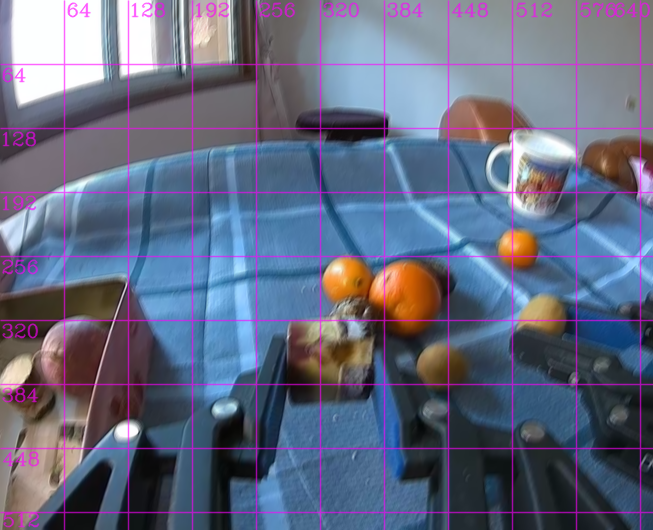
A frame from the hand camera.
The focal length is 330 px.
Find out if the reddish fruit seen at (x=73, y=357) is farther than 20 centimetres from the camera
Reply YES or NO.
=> NO
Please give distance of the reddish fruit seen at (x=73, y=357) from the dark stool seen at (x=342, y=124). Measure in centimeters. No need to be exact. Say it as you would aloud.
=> two hundred five centimetres
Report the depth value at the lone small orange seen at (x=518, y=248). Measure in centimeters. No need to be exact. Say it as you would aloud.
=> twenty-seven centimetres
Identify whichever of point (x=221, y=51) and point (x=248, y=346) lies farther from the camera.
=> point (x=221, y=51)
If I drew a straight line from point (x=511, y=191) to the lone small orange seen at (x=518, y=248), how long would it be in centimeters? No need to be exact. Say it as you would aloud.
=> seventeen centimetres
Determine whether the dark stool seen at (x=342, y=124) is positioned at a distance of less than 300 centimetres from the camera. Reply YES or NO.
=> YES
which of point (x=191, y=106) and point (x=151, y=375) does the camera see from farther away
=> point (x=191, y=106)
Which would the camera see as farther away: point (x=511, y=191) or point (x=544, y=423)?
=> point (x=511, y=191)
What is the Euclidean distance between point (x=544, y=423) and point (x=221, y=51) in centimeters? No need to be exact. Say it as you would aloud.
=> two hundred fifty-two centimetres
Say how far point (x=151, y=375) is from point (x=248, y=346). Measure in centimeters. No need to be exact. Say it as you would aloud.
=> seven centimetres
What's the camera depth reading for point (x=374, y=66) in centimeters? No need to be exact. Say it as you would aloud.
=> two hundred fourteen centimetres
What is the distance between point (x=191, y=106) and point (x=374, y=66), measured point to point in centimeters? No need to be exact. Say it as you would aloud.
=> one hundred forty centimetres
